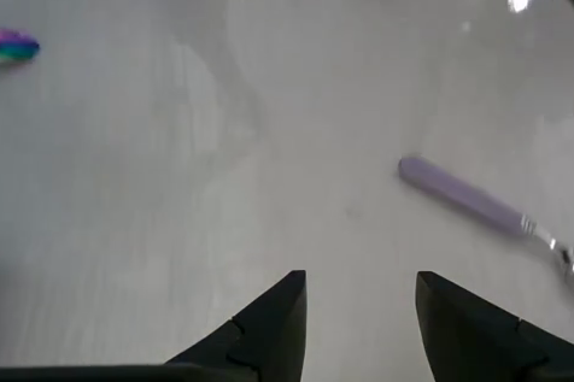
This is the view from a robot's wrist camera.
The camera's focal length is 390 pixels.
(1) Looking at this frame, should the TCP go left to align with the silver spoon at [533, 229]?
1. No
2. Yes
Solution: 1.
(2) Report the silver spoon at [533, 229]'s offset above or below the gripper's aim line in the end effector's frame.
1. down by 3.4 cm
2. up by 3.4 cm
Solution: 1.
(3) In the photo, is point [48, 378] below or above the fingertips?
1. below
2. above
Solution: 1.
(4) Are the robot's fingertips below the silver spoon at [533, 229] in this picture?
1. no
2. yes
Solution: 2.
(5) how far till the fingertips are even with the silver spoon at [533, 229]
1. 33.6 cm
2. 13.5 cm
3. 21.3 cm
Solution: 2.
